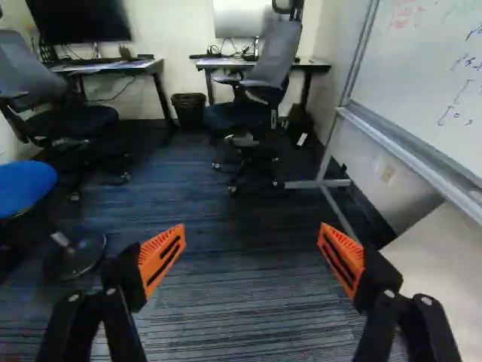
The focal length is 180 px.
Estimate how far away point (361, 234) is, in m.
1.135
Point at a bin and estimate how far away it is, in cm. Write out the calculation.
Position in the image: (189, 111)
Opposite edges: (188, 93), (188, 131)
Size in pixels = 131 − 93 = 38 px
Physical size ≈ 42.6 cm
Distance from the camera = focal length × physical size ÷ size in pixels = 180 × 42.6 ÷ 38 = 201.8 cm
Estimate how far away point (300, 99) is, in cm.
224.3
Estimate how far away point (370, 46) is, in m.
0.796
